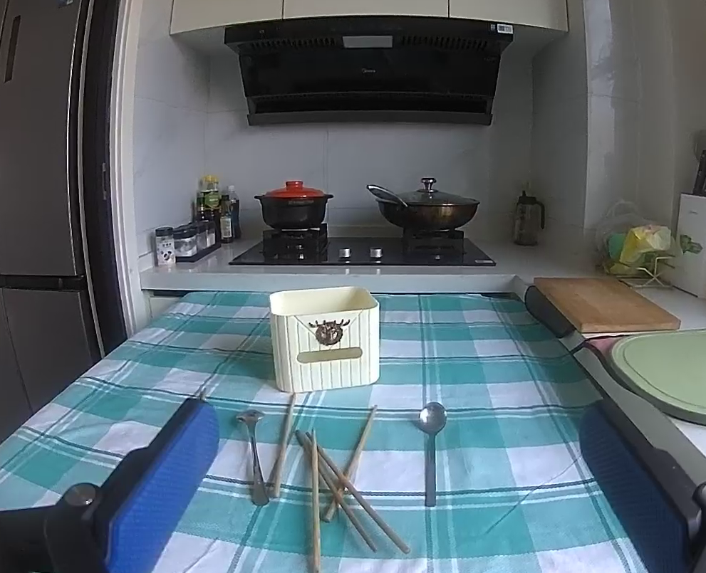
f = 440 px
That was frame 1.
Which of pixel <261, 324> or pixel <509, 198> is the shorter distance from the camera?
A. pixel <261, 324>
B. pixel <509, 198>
A
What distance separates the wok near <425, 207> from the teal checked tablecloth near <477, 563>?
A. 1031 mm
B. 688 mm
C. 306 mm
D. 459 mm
A
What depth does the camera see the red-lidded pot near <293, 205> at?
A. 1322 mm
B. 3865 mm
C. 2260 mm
A
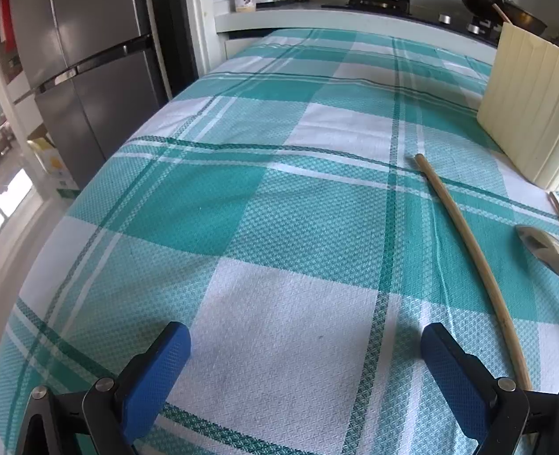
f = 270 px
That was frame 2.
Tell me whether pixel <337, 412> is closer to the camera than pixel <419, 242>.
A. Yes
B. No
A
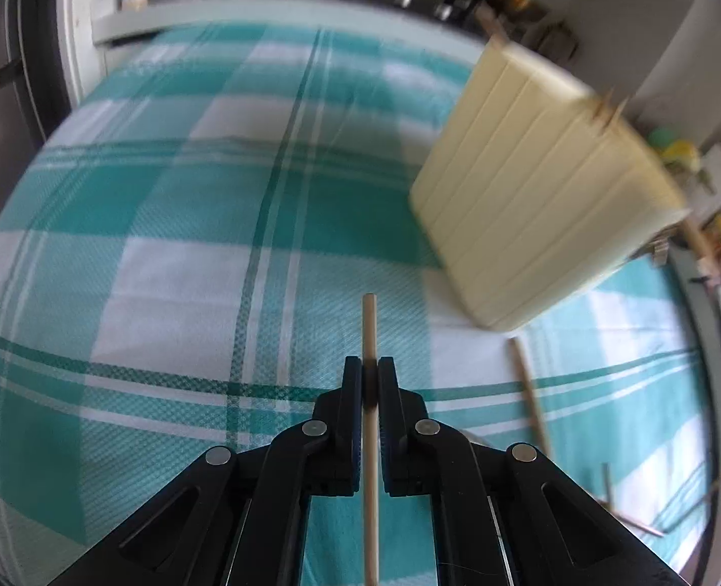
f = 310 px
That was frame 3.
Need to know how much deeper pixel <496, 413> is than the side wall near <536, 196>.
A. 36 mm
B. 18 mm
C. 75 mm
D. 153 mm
A
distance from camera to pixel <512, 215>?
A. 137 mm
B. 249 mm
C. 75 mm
A
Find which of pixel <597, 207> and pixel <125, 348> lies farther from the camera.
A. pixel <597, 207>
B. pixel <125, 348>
B
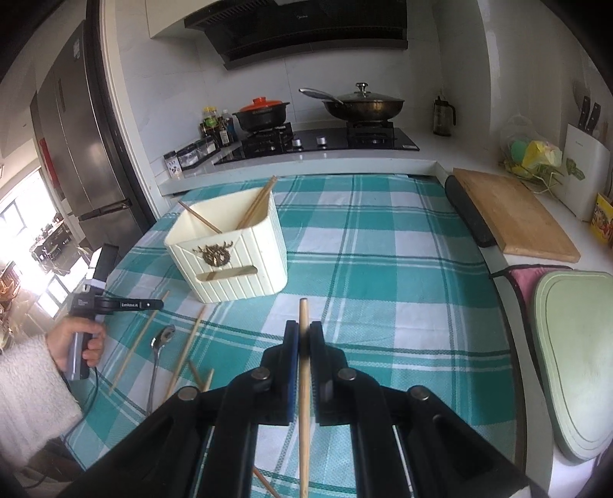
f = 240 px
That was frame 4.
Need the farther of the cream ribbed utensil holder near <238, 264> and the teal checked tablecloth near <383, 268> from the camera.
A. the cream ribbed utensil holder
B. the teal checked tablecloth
B
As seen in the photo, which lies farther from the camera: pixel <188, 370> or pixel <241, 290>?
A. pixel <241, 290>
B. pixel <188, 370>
A
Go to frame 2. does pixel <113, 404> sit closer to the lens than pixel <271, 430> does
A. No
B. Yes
B
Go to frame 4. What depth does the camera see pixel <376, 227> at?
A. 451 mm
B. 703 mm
A
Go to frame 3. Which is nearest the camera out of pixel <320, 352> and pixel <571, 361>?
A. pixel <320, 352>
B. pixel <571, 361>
A
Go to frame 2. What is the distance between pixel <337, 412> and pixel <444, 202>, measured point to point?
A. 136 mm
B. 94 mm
A
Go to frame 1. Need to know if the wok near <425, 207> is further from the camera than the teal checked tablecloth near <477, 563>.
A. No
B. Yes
B
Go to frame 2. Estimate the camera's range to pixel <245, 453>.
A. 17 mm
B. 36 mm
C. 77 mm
C
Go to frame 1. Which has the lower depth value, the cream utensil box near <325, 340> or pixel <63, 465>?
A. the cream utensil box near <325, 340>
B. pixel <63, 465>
B
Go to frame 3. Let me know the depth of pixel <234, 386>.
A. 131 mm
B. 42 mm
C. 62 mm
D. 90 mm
A
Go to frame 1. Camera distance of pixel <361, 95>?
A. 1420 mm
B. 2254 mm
A
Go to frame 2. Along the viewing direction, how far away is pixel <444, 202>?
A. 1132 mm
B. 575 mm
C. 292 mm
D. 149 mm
D
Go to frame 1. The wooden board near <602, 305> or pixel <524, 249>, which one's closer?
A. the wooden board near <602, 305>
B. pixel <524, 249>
A
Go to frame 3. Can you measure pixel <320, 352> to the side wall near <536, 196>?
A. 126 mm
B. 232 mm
A
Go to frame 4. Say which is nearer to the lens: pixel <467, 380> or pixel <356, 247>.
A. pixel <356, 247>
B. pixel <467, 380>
B
